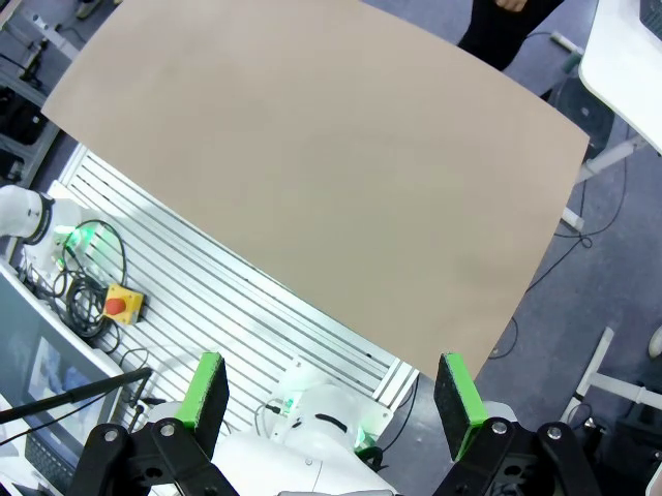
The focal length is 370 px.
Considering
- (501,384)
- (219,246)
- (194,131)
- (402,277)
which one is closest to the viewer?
(402,277)

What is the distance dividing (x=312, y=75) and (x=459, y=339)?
56.8 cm

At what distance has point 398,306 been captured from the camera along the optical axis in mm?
630

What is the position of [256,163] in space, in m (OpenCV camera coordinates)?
(-0.141, -0.168, 0.669)

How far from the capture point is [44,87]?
1.765 metres

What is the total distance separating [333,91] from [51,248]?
0.751m

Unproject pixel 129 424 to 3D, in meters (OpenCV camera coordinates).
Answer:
(-0.493, 0.412, 0.754)

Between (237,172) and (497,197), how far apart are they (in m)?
0.482

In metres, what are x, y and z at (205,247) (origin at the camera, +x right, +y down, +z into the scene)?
(-0.281, -0.016, 0.797)

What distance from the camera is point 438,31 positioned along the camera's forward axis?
1633 mm

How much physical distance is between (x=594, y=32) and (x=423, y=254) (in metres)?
0.779

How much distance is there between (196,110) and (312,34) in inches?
11.41

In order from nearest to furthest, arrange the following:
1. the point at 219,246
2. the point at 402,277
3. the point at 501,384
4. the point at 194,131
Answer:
the point at 402,277 → the point at 194,131 → the point at 219,246 → the point at 501,384

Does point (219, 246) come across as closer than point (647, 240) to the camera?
Yes

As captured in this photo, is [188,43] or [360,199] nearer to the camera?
[360,199]

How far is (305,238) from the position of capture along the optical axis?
25.57 inches

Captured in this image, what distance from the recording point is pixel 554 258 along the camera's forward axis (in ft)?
4.820

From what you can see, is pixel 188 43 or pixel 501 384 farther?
pixel 501 384

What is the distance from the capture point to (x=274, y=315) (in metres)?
0.775

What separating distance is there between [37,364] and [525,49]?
8.000 feet

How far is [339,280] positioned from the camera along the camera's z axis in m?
0.639

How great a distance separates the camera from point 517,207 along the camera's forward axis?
0.635 metres

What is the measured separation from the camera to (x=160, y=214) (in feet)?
2.664
